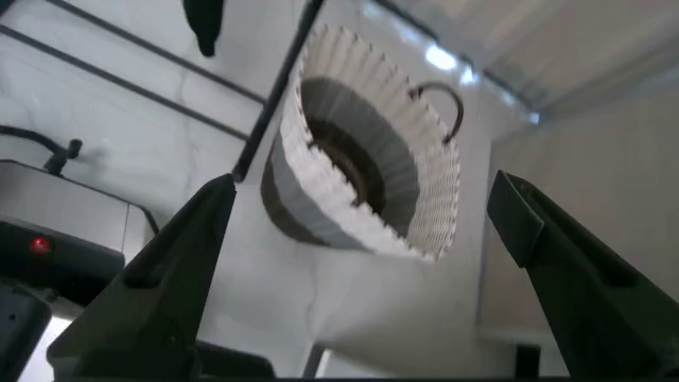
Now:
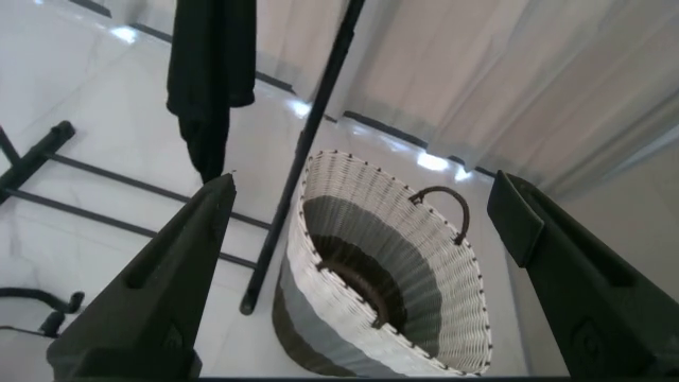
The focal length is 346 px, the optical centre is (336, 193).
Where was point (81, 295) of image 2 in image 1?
[79, 143]
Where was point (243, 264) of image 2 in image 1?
[236, 135]
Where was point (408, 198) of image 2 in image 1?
[407, 92]
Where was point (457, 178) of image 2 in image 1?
[462, 79]
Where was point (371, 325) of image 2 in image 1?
[351, 203]
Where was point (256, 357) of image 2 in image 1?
[243, 219]
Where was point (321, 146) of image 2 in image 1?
[327, 22]
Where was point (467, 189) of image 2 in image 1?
[469, 91]
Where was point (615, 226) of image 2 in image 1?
[600, 151]
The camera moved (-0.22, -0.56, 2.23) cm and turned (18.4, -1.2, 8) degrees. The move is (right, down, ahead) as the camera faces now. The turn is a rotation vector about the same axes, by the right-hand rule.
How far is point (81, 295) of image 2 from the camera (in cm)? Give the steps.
In image 1: (79, 143)
Lens distortion: small
With the camera's turn undone = (79, 143) rotated by (-18.4, 1.2, -8) degrees = (88, 291)
Parallax in x = 88 - 81 = 7 px, too small to triangulate
Depth by eye ~ 81.9 cm
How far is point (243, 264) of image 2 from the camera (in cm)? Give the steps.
In image 1: (236, 135)
Lens distortion: small
With the camera's turn undone = (236, 135) rotated by (-18.4, 1.2, -8) degrees = (244, 261)
Parallax in y = 261 - 264 = -3 px, too small to triangulate
Depth by eye ~ 100.4 cm
